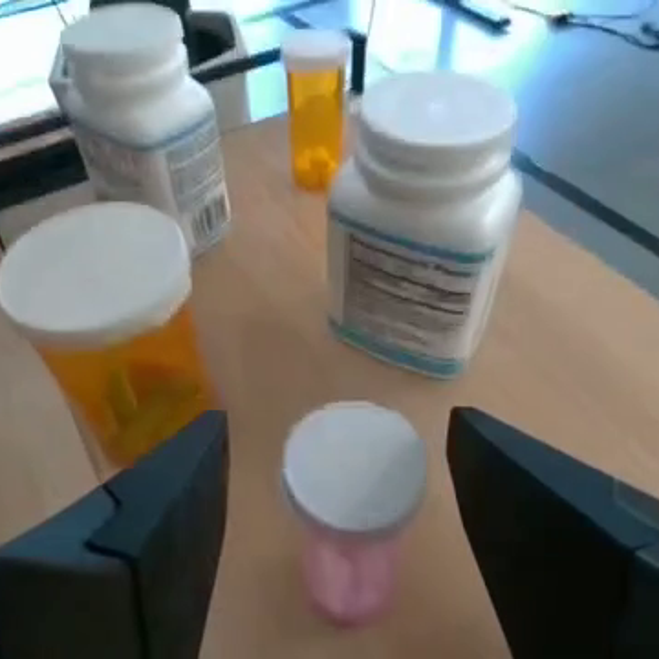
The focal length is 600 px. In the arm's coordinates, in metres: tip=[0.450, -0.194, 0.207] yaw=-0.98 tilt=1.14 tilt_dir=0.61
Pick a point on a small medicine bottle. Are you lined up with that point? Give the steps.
Small medicine bottle: pixel (348, 504)
Where the gripper would land, going straight down: (349, 435)
Error right in the image ≈ -0.001 m
Error up in the image ≈ -0.014 m
Image right, in the arm's axes = (cos(yaw), sin(yaw)) = (cos(-0.98), sin(-0.98)) = (0.557, -0.830)
Image up, in the arm's axes = (-sin(yaw), cos(yaw)) = (0.830, 0.557)
Move = error right × image right + error up × image up = -0.001 × (0.557, -0.830) + (-0.014) × (0.830, 0.557) = (-0.012, -0.007) m
Goal = tip + move = (0.450, -0.194) + (-0.012, -0.007) = (0.438, -0.201) m
Length of the move = √((-0.012)² + (-0.007)²) = 0.014 m
Lined up (within 0.02 m)? 0.014 < 0.02, so yes
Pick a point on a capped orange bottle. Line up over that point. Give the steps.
Capped orange bottle: pixel (114, 339)
Where the gripper would land, going straight down: (349, 435)
Error right in the image ≈ -0.049 m
Error up in the image ≈ 0.026 m
Image right, in the arm's axes = (cos(yaw), sin(yaw)) = (cos(-0.98), sin(-0.98)) = (0.557, -0.830)
Image up, in the arm's axes = (-sin(yaw), cos(yaw)) = (0.830, 0.557)
Move = error right × image right + error up × image up = -0.049 × (0.557, -0.830) + 0.026 × (0.830, 0.557) = (-0.006, 0.055) m
Goal = tip + move = (0.450, -0.194) + (-0.006, 0.055) = (0.444, -0.139) m
Length of the move = √((-0.006)² + 0.055²) = 0.055 m
Already lined up (within 0.02 m)? 0.055 ≥ 0.02, so no
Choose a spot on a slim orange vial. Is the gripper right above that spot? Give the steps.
Slim orange vial: pixel (317, 110)
Where the gripper would land, going straight down: (349, 435)
Error right in the image ≈ -0.001 m
Error up in the image ≈ 0.168 m
Image right, in the arm's axes = (cos(yaw), sin(yaw)) = (cos(-0.98), sin(-0.98)) = (0.557, -0.830)
Image up, in the arm's axes = (-sin(yaw), cos(yaw)) = (0.830, 0.557)
Move = error right × image right + error up × image up = -0.001 × (0.557, -0.830) + 0.168 × (0.830, 0.557) = (0.139, 0.094) m
Goal = tip + move = (0.450, -0.194) + (0.139, 0.094) = (0.589, -0.100) m
Length of the move = √(0.139² + 0.094²) = 0.168 m
Lined up (within 0.02 m)? 0.168 ≥ 0.02, so no
